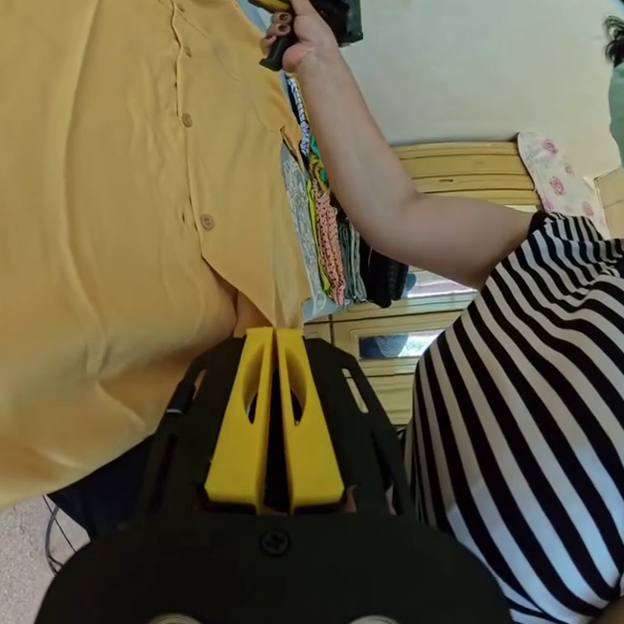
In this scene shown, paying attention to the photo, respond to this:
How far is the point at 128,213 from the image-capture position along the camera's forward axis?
5.70 inches

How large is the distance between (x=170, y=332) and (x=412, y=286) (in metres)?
1.888

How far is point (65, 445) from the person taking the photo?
84mm

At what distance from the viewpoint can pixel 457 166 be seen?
1.646 metres

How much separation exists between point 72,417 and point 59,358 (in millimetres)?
31

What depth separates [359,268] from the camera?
132.0 cm

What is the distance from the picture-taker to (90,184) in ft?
0.383

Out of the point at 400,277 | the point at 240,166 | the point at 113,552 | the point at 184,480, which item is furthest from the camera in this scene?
the point at 400,277

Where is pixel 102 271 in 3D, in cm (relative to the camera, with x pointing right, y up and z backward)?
(-11.5, 2.6, -12.0)

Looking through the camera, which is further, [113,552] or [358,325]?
[358,325]

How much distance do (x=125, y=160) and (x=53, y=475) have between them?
0.202m

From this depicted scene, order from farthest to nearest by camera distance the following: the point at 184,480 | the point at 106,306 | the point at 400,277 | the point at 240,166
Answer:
the point at 400,277
the point at 240,166
the point at 106,306
the point at 184,480

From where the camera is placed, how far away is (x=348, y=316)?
195.7 centimetres

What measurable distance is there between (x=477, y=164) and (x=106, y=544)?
90.59 inches

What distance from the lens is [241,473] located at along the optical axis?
0.197 feet

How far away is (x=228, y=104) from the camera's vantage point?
334mm

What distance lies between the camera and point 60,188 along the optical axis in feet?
0.320

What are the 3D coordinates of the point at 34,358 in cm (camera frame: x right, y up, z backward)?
(-12.5, -1.8, -7.8)

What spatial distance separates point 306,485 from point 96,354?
0.123 meters

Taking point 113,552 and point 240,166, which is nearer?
point 113,552

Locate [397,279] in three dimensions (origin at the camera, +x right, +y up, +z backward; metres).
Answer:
(0.411, 0.160, -1.276)

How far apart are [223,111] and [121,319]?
350 millimetres

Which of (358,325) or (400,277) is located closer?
(400,277)
